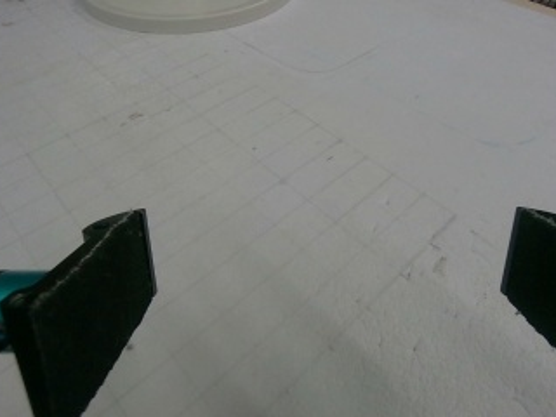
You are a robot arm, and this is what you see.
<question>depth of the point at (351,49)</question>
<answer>29.2 centimeters</answer>
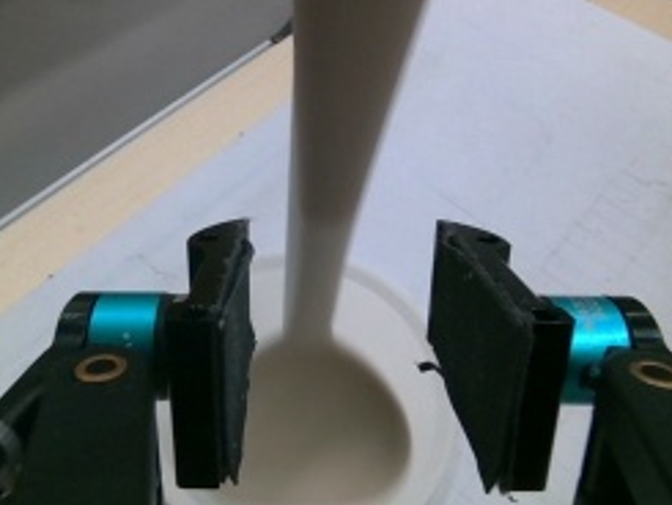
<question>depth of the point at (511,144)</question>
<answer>53.7 centimeters</answer>
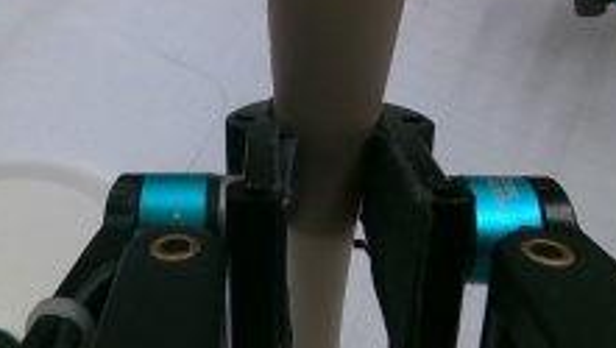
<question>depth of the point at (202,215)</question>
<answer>8.4 centimeters</answer>
